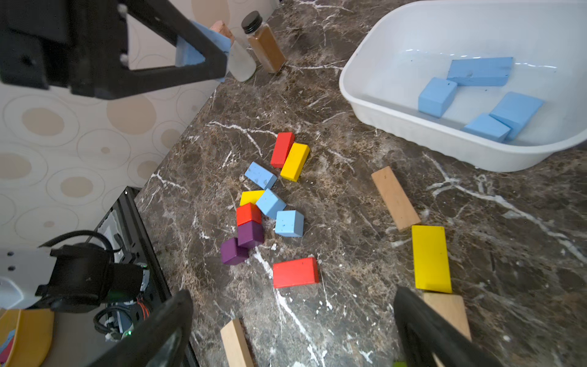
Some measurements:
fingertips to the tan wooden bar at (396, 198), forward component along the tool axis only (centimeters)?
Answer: 15.2 cm in the pointing direction.
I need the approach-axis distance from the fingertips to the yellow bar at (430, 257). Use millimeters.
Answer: I'd say 96 mm.
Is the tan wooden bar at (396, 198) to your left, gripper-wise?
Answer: No
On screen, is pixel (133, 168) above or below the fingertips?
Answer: Pixel (133, 168) appears above the fingertips in the photo.
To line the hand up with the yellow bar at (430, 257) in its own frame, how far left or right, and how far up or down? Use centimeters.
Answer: Move 14.2 cm right and 7.1 cm down.
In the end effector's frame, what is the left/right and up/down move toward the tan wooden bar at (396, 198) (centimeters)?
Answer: Move 12.4 cm right and 4.0 cm down.
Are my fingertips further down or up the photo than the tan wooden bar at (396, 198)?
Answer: The fingertips are further down in the photo.
